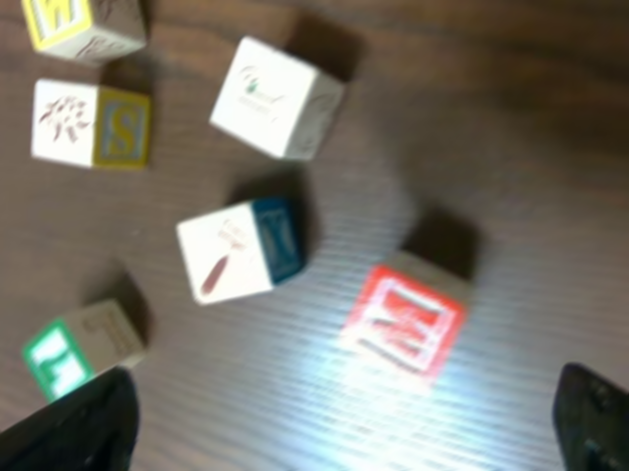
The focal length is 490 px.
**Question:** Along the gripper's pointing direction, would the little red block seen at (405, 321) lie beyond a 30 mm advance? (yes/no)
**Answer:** Yes

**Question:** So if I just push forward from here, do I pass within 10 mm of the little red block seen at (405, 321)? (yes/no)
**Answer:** No

